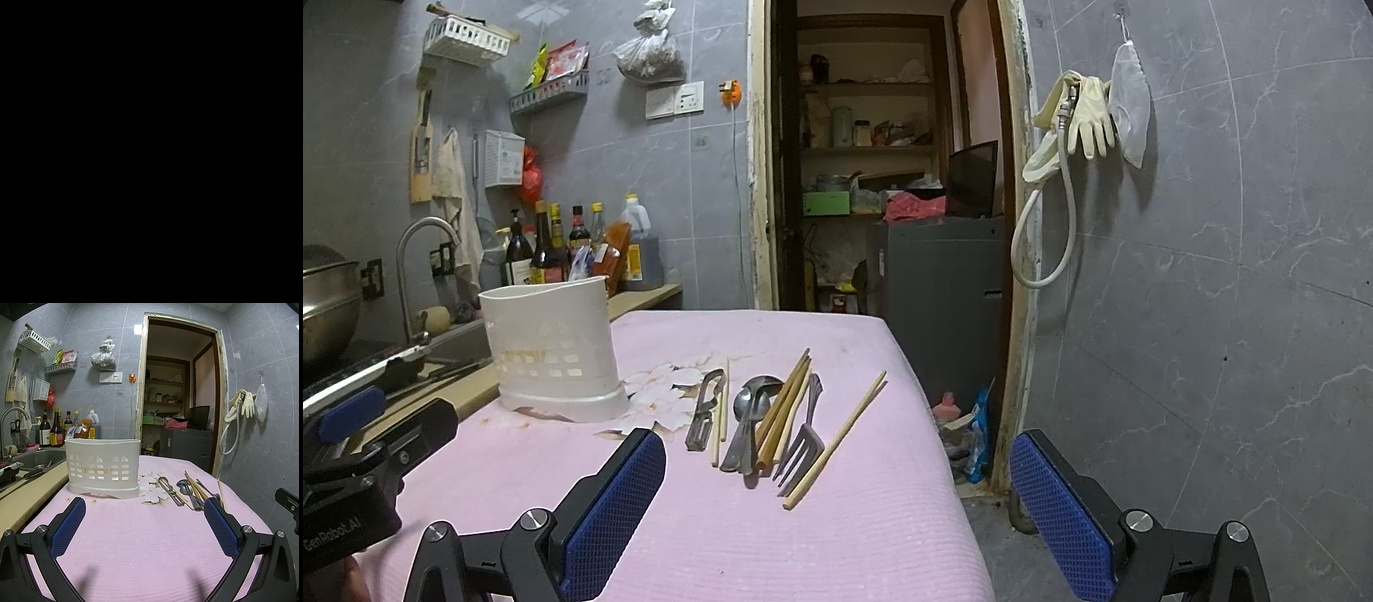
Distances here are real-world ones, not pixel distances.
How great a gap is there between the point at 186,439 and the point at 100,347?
1.169m

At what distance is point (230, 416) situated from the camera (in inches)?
37.18

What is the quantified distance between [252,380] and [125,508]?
1186 mm

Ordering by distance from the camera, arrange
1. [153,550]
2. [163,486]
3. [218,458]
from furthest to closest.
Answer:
1. [218,458]
2. [163,486]
3. [153,550]

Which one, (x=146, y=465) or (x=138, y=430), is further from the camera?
(x=138, y=430)

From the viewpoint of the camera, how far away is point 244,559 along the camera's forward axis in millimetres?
41

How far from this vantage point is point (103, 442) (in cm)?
34.9

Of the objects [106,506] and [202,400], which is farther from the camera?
[202,400]

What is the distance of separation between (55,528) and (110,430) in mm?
988

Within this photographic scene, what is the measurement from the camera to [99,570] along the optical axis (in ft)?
0.398

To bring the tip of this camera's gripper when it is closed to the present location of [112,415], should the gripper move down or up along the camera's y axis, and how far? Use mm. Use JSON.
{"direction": "up", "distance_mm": 310}

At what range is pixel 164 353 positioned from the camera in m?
1.963

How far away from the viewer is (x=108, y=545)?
0.167m

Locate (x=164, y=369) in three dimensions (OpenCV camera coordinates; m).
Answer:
(0.284, -1.448, 2.160)

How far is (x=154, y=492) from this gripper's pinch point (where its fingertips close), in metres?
0.229

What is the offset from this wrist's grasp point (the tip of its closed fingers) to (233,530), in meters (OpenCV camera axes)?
(0.056, 0.006, -0.065)

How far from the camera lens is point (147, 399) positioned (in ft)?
7.231

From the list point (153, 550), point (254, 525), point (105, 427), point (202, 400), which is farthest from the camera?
point (202, 400)

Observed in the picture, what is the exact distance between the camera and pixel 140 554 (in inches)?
6.25

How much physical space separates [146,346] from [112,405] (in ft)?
1.891

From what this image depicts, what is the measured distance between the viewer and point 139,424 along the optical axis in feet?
3.364

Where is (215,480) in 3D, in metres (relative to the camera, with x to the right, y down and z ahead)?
(0.226, 0.094, 0.441)

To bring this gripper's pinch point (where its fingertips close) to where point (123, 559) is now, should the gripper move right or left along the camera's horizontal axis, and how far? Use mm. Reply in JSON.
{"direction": "left", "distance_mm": 28}

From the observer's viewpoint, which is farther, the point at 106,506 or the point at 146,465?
the point at 146,465

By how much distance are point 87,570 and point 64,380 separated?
1.208m

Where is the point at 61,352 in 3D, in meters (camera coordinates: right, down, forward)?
(-0.693, -0.827, 0.756)

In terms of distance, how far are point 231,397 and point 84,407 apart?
120.8 centimetres
